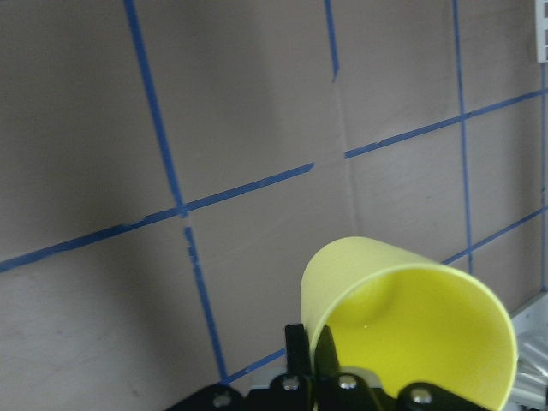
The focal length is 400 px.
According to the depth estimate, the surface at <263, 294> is 52.9 cm from the camera.
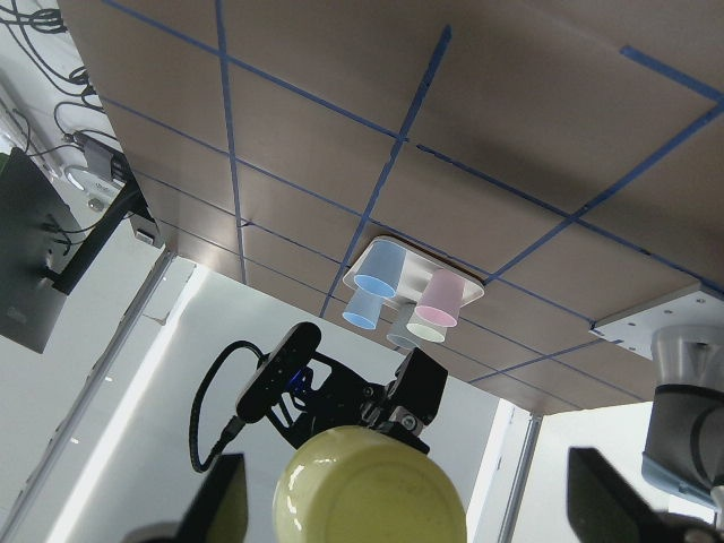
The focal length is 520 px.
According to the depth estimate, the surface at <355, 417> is 35.5 cm from the camera.
